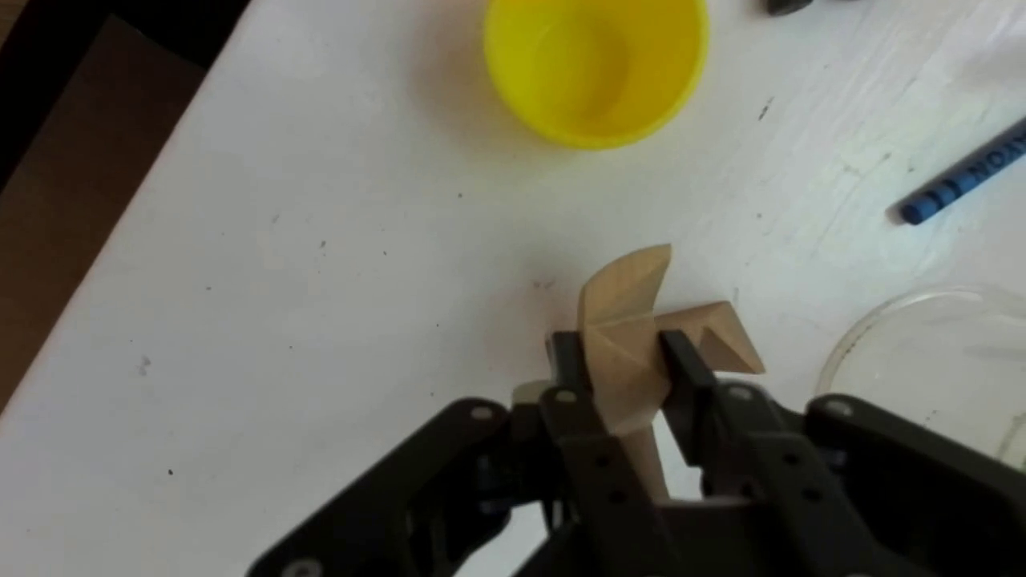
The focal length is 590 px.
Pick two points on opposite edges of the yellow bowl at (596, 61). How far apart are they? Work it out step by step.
Real size: about 5.4 cm
Opposite edges: (490, 74), (700, 74)
Apparent size = 700 - 490 = 210 px
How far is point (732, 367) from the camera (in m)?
0.179
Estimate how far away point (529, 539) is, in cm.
20.3
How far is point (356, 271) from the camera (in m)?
0.189
